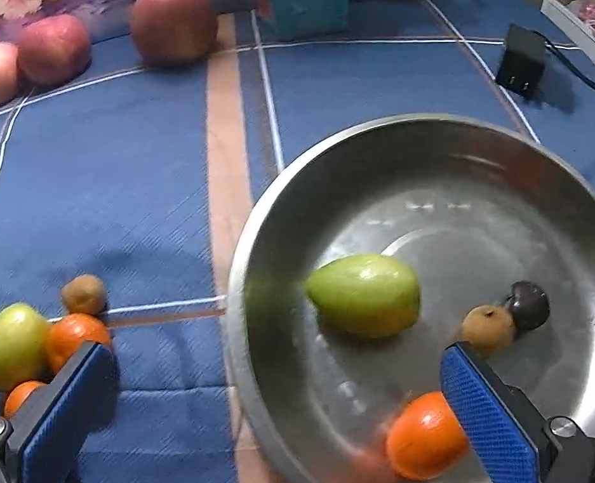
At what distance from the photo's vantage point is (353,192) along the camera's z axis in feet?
0.72

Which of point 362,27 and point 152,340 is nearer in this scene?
point 152,340

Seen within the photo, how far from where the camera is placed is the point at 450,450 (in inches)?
5.06

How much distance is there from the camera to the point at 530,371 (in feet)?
0.57

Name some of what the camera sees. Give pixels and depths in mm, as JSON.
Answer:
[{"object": "green mango", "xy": [364, 296], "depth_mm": 164}, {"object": "dark plum", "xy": [528, 303], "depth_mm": 173}, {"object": "steel basin", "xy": [593, 203], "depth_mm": 189}, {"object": "orange", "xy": [425, 435], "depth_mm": 133}, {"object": "brown fruit", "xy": [488, 324], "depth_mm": 165}, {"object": "black adapter", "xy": [519, 60], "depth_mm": 258}]

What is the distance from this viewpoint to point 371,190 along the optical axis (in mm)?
225

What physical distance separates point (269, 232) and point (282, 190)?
0.02 meters

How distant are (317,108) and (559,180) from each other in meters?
0.17

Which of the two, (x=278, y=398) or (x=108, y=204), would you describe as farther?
(x=108, y=204)

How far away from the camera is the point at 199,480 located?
0.15 meters

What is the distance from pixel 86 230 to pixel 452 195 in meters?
0.23

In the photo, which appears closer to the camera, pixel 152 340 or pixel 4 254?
pixel 152 340

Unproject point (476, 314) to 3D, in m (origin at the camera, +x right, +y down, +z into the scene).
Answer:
(0.086, 0.035, 0.171)

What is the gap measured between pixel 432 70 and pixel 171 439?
32.5 centimetres

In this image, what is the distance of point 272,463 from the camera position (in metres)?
0.13

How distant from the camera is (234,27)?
1.102ft

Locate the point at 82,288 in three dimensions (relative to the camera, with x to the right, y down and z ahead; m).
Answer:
(-0.112, 0.025, 0.182)

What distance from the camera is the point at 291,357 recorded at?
0.18m
